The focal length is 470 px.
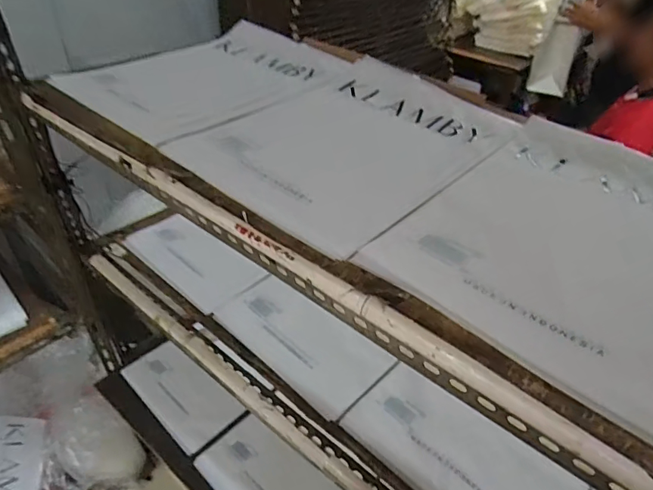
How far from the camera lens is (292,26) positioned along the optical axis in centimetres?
139.3

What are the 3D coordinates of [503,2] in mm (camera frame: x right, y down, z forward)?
(798, -1097, 2129)

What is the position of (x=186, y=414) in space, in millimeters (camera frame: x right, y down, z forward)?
(-321, 388, 1079)

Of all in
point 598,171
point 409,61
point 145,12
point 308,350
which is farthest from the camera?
point 409,61

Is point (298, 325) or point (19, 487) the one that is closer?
point (298, 325)

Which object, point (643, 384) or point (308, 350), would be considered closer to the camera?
point (643, 384)

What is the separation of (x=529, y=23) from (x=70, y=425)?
7.684 feet

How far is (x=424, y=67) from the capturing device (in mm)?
2155

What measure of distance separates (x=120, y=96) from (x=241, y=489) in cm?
77.2

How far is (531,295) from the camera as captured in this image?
0.42 metres

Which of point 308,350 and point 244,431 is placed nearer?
point 308,350

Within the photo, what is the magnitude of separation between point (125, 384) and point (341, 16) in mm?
1722

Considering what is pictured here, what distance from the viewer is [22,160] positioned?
2.606 ft

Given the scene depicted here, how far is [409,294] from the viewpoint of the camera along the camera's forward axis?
0.41 m

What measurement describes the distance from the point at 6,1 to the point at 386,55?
1465 millimetres

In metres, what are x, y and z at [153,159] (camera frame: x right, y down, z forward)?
(-0.205, -0.102, 0.559)

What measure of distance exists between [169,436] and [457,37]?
2025mm

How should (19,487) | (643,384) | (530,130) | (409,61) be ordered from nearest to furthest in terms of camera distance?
(643,384)
(530,130)
(19,487)
(409,61)

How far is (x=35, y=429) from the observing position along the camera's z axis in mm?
1244

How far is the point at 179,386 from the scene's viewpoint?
1.13m

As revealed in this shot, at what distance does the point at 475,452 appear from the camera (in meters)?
0.65

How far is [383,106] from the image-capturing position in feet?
2.36

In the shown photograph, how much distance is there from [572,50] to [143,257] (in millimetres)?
1700
